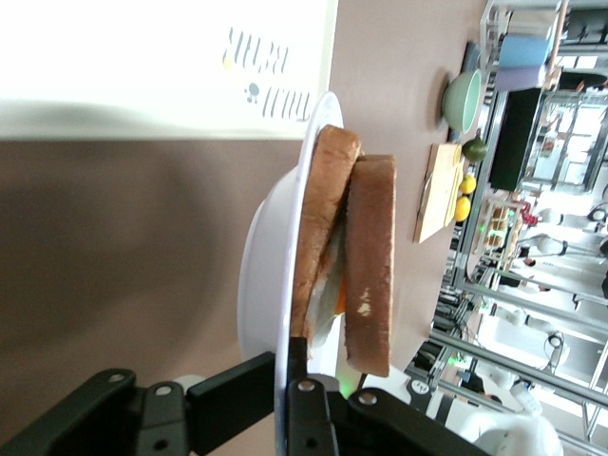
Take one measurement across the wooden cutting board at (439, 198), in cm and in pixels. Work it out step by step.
Physical size ≈ 24.0 cm
Opposite edges: (432, 235), (450, 143)
Size in pixels = sqrt((450 - 432)^2 + (235 - 143)^2) = 94 px
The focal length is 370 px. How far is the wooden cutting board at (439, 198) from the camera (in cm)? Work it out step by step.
Depth = focal length * physical size / size in pixels = 370 * 24.0 / 94 = 94.5 cm
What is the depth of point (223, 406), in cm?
10.9
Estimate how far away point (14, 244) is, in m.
0.20
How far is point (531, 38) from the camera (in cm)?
93.6
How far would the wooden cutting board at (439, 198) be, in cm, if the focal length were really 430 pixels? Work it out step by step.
Depth = focal length * physical size / size in pixels = 430 * 24.0 / 94 = 109.8 cm
